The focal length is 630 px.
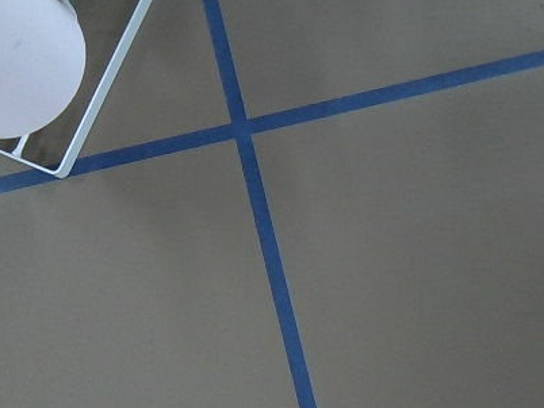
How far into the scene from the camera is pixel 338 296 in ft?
1.240

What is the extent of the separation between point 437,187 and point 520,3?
0.131 metres

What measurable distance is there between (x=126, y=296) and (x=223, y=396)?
0.274ft

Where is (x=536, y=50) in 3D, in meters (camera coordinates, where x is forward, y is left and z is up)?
(0.399, -0.168, 0.098)

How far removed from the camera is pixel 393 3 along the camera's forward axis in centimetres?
40.5

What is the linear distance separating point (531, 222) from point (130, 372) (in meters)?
0.260

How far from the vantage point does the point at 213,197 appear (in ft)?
1.274

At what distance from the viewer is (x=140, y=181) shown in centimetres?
39.0

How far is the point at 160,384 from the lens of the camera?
0.372m

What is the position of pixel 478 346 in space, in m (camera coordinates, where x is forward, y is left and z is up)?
(0.372, -0.125, -0.087)

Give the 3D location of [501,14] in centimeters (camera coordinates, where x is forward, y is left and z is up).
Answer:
(40.2, -14.6, 12.1)

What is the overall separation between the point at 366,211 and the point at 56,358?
205mm

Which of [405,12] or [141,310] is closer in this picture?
[141,310]

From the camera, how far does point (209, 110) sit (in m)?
0.396

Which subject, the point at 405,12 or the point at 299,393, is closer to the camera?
the point at 299,393

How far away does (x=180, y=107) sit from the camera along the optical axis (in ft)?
1.302

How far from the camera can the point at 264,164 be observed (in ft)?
1.283

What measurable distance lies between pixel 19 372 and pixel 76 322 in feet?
0.143

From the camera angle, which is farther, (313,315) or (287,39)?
(287,39)

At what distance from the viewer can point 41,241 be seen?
386 millimetres

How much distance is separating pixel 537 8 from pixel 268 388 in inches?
11.54
